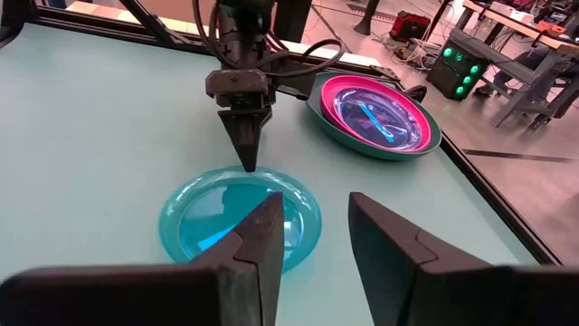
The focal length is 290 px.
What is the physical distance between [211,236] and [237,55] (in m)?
0.19

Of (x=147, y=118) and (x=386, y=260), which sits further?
(x=147, y=118)

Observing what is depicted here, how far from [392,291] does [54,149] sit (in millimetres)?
382

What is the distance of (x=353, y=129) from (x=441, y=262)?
41.1cm

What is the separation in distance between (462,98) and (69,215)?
400.0 centimetres

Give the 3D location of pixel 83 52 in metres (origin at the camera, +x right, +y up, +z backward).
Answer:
(-0.335, 0.180, -0.480)

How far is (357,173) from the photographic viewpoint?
0.42m

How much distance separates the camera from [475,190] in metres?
0.47

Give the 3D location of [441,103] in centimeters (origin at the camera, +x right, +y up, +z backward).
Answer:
(171.1, 63.8, -323.1)

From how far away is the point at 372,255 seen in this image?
0.276 ft

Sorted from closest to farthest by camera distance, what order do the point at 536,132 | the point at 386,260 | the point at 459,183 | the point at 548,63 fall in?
1. the point at 386,260
2. the point at 459,183
3. the point at 548,63
4. the point at 536,132

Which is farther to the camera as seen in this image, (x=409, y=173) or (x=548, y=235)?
(x=548, y=235)

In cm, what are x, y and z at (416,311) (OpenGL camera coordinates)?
(2.7, -3.2, -6.2)

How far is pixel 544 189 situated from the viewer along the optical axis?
243.4 cm

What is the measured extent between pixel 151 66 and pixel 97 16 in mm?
183

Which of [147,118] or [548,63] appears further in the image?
[548,63]

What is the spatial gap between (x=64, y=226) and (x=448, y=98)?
3.86m

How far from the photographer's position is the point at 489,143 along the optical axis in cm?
281.6

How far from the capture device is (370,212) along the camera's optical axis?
0.09 metres

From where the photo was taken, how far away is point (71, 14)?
1.770ft

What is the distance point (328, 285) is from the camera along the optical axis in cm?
28.5

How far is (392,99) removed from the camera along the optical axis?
0.54m

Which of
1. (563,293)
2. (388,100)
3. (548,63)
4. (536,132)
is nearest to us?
(563,293)
